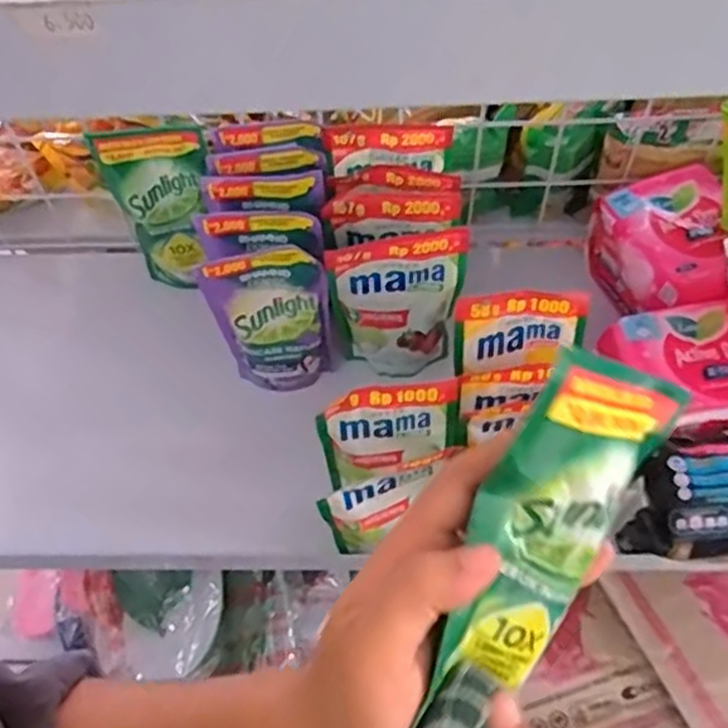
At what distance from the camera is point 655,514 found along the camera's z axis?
43.4 cm

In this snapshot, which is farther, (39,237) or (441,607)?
(39,237)

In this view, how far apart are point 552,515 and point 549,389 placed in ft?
0.166

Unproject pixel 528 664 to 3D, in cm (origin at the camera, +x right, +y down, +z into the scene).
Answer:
(6.4, 11.6, 28.3)

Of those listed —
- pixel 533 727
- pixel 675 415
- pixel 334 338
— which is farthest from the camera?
pixel 533 727

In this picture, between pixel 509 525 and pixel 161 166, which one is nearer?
pixel 509 525

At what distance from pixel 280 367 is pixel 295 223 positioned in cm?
11.7

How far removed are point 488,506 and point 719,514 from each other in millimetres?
230

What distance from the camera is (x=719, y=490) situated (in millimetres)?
427

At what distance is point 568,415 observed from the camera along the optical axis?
0.796 feet

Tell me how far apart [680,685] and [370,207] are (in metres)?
0.543

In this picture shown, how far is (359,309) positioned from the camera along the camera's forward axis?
1.781 feet

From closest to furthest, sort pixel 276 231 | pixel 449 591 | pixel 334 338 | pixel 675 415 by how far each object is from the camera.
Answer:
pixel 449 591 < pixel 675 415 < pixel 276 231 < pixel 334 338

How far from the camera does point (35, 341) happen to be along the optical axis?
697mm

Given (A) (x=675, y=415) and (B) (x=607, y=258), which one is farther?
(B) (x=607, y=258)

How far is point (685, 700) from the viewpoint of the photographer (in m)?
0.693

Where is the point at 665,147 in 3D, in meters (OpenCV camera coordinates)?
(0.242, -0.173, 0.587)

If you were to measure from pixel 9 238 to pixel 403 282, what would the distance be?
41.4 cm

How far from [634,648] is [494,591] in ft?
1.768

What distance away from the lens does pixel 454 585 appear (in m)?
0.243

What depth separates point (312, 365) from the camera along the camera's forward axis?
1.883ft

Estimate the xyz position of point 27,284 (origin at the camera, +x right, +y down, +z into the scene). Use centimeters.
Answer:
(-31.1, -7.4, 67.5)

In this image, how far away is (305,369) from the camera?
56.9 centimetres
